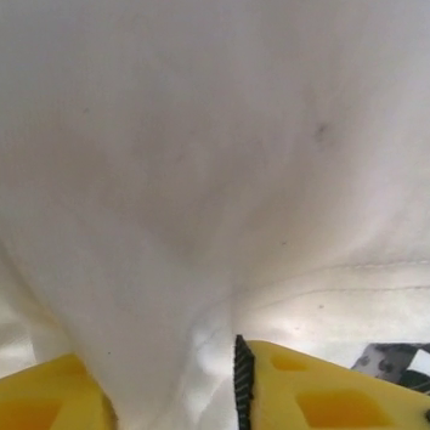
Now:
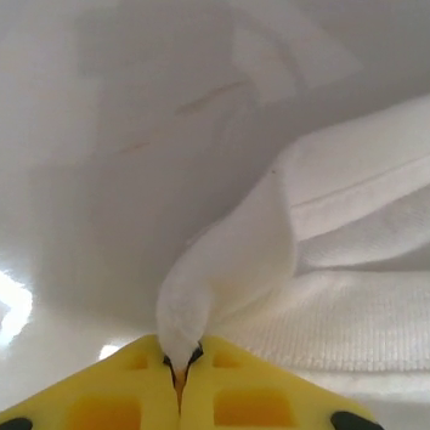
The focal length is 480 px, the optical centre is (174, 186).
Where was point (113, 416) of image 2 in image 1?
on the gripper
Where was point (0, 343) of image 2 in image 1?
out of view
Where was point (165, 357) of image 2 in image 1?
on the gripper
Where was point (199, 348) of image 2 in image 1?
on the gripper
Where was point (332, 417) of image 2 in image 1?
on the gripper
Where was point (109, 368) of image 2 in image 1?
on the gripper
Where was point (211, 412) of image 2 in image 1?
on the gripper
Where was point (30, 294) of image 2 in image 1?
out of view
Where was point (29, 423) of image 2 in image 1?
on the gripper
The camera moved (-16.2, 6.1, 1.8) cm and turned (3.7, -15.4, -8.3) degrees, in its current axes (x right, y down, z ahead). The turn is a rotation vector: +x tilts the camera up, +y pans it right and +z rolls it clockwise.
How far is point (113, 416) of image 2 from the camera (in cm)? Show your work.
Same point in image 1: it moves with the camera, so can't triangulate
Estimated depth: about 7.2 cm
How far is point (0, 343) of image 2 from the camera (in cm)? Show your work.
Same point in image 1: out of view, so can't triangulate
Estimated depth: about 10.2 cm
